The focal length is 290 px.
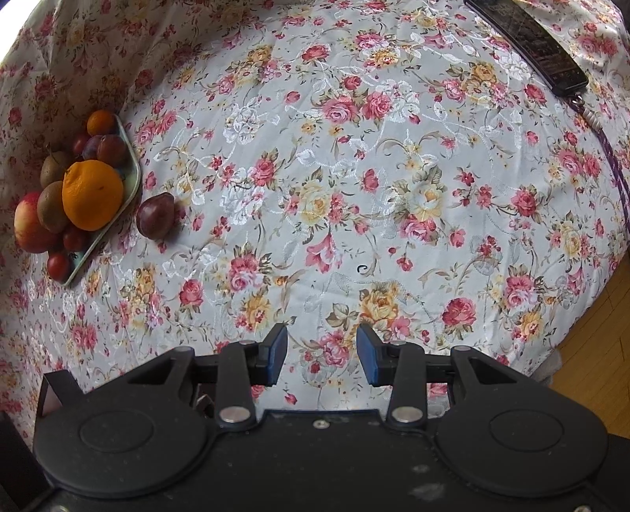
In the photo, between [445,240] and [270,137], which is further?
[270,137]

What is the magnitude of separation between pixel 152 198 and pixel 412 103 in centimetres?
23.2

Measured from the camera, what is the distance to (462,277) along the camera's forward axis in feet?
0.649

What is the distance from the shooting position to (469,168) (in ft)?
0.666

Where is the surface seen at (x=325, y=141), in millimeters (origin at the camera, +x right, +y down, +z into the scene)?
(1, -94, 221)

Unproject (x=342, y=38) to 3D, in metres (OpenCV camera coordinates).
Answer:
(0.019, -0.218, 0.230)

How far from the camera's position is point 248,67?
9.41 inches

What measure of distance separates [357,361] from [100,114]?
1.201 ft

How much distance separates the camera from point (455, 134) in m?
0.206

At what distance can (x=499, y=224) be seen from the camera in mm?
196

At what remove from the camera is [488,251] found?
0.197m

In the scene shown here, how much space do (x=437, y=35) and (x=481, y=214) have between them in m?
0.192

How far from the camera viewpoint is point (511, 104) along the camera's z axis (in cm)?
20.0

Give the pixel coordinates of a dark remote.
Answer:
(528, 43)

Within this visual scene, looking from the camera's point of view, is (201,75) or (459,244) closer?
(459,244)

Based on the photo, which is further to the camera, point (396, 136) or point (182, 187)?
point (182, 187)

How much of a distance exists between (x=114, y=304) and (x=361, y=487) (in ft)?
0.966

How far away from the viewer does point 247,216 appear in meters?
0.222
